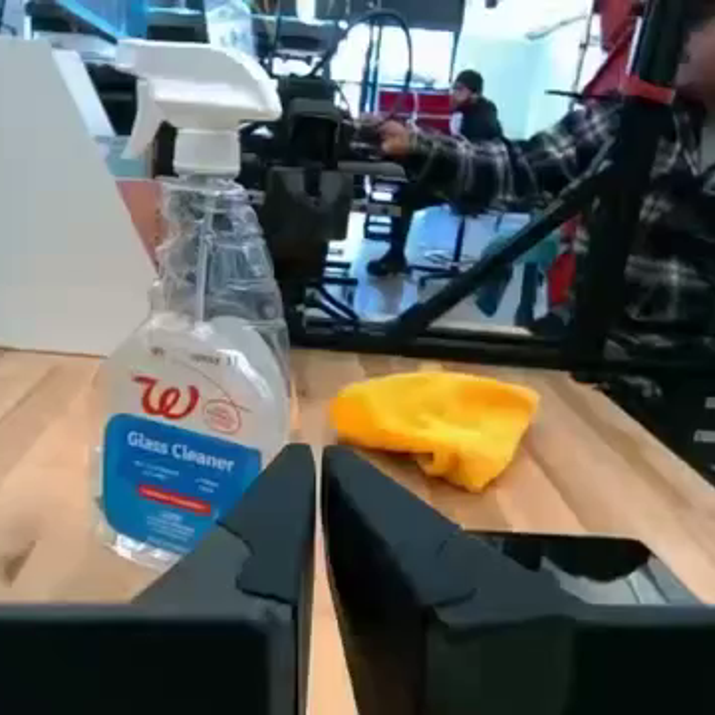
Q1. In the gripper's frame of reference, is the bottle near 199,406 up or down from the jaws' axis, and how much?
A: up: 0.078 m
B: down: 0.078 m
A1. B: down: 0.078 m

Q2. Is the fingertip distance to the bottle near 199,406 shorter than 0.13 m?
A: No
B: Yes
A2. A: No

